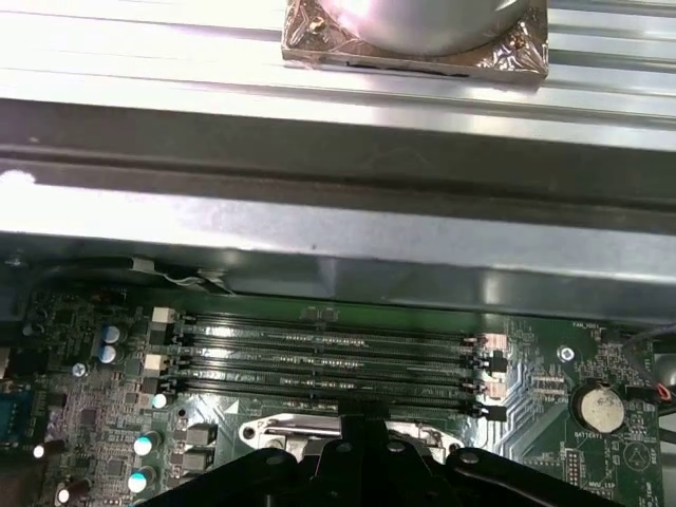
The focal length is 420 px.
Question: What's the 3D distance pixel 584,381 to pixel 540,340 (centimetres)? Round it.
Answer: It's about 3 cm.

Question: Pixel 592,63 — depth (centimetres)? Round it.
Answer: Roughly 25 cm from the viewpoint.

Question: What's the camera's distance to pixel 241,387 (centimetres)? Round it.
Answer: Approximately 20 cm.

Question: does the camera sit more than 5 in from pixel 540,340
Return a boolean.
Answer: True

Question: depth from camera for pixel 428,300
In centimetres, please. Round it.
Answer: Looks like 20 cm.

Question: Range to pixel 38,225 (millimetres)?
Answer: 57 mm.

